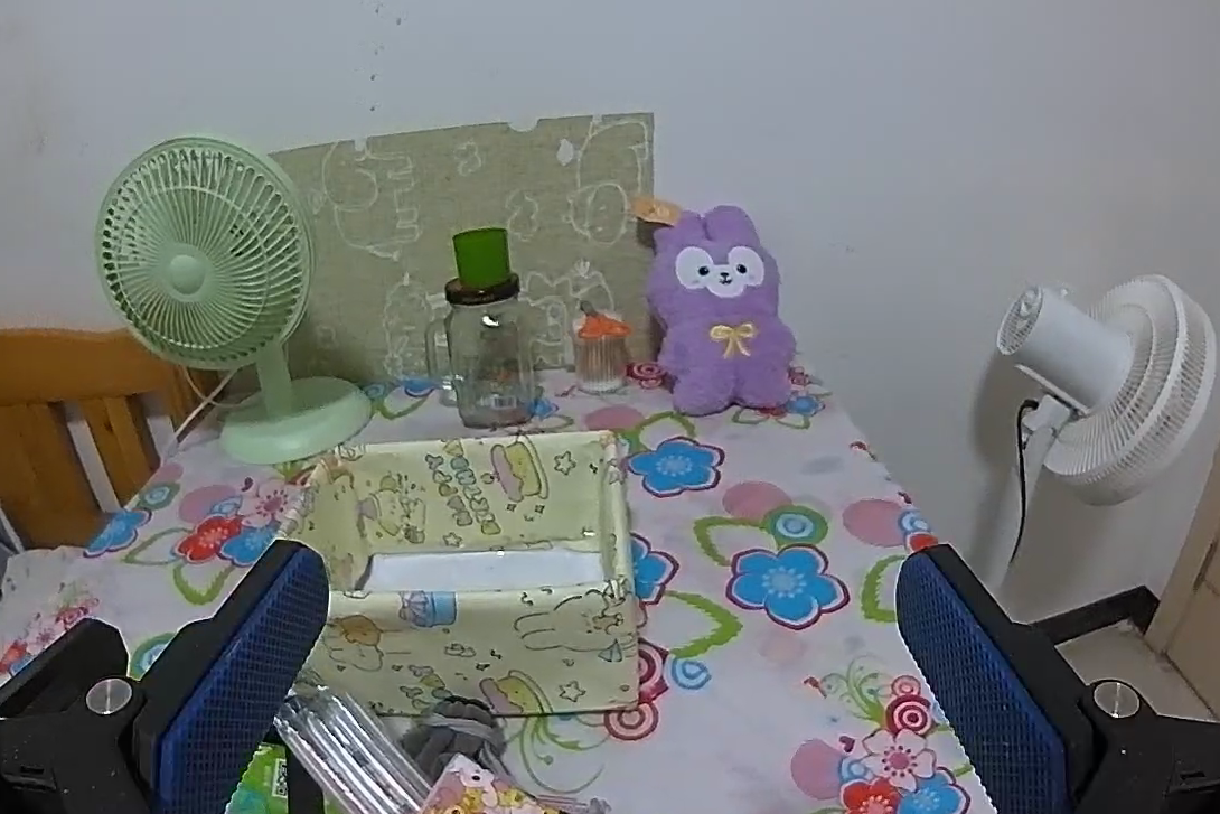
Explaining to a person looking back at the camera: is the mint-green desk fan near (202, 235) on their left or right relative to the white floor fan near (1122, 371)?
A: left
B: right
B
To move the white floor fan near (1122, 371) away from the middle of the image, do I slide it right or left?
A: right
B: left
A
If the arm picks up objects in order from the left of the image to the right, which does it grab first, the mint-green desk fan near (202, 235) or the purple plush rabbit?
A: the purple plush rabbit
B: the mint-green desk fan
B
